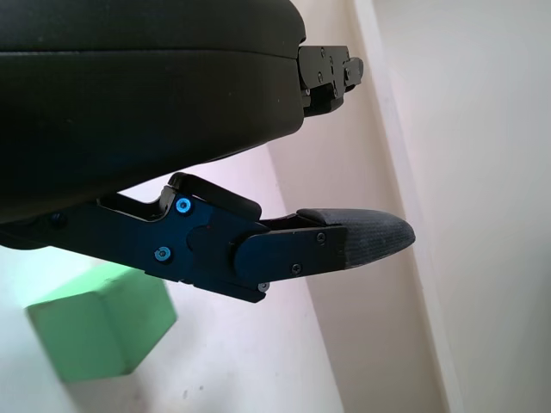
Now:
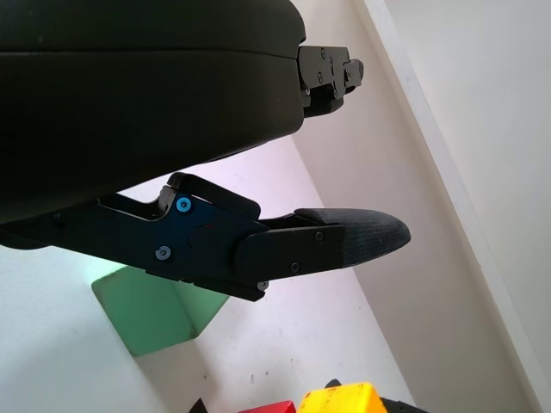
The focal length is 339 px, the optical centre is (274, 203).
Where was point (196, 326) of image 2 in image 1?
[132, 362]
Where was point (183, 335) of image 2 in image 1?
[116, 370]
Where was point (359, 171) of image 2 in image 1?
[326, 188]
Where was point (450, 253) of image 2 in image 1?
[398, 278]
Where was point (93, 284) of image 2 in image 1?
[27, 308]
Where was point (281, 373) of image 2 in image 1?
[216, 388]
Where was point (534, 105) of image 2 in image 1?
[495, 152]
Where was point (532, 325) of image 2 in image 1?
[459, 351]
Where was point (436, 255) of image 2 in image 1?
[384, 277]
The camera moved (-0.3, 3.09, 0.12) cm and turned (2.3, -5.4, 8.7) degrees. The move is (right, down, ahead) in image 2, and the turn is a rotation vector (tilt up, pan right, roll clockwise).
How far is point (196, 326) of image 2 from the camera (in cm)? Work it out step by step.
Same point in image 1: (132, 362)
Lens distortion: small
With the camera's turn undone = (132, 362) rotated by (-2.3, 5.4, -8.7) degrees = (192, 391)
Parallax in y = 391 - 326 = 65 px
Pixels from centre = 391 - 203 = 188 px
Depth = (focal length * move down - pixels from centre * move ahead) / parallax = (339 * 3.09 - 188 * 0.12) / 65 = (1047.51 - 22.56) / 65 = 1024.95 / 65 = 15.8 cm
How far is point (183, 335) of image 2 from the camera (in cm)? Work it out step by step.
Same point in image 1: (116, 370)
Lens distortion: small
With the camera's turn undone = (116, 370) rotated by (-2.3, 5.4, -8.7) degrees = (178, 400)
Parallax in y = 400 - 335 = 65 px
Pixels from centre = 400 - 203 = 197 px
Depth = (focal length * move down - pixels from centre * move ahead) / parallax = (339 * 3.09 - 197 * 0.12) / 65 = (1047.51 - 23.64) / 65 = 1023.87 / 65 = 15.8 cm
